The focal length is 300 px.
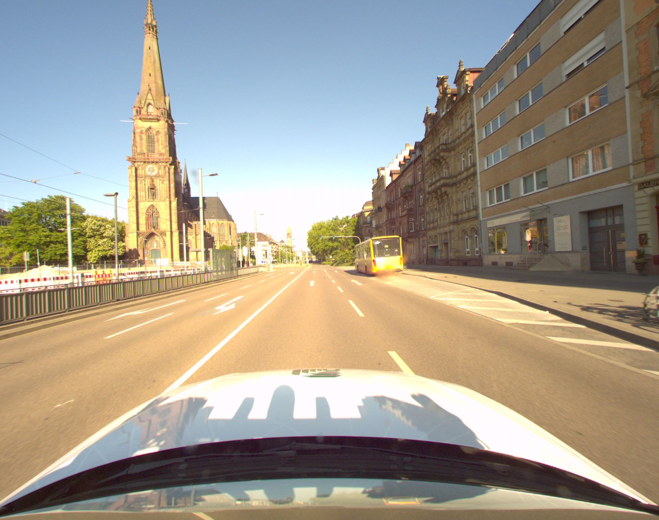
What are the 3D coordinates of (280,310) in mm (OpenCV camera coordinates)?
(-1565, 1543, 9122)

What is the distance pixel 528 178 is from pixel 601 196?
6650 millimetres

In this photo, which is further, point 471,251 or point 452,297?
point 471,251

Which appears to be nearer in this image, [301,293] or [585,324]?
[585,324]

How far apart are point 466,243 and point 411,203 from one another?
1703 cm

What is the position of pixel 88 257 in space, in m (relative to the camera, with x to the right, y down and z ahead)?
(-55.19, -0.51, 64.07)

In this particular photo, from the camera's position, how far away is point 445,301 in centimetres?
1016

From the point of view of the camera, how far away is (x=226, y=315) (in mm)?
8696

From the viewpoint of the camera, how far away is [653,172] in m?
14.6

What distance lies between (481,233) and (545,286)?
18.5 metres

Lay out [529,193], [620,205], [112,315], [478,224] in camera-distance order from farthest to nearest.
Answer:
[478,224]
[529,193]
[620,205]
[112,315]

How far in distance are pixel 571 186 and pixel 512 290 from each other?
42.9 feet

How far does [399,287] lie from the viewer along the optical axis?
15.8m

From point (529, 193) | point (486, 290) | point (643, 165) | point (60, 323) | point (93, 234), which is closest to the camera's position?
point (60, 323)

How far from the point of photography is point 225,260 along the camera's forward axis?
2709 centimetres

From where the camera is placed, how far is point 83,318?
938 cm

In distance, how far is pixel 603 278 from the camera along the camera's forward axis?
14243 mm

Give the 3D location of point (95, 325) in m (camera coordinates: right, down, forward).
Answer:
(-6.84, 1.88, 8.20)

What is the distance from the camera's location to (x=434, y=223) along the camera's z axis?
40285 mm

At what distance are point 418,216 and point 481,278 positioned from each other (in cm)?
3034

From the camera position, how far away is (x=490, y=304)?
9085mm

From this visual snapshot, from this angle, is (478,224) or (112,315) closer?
(112,315)

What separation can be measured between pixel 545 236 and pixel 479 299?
16.1 meters
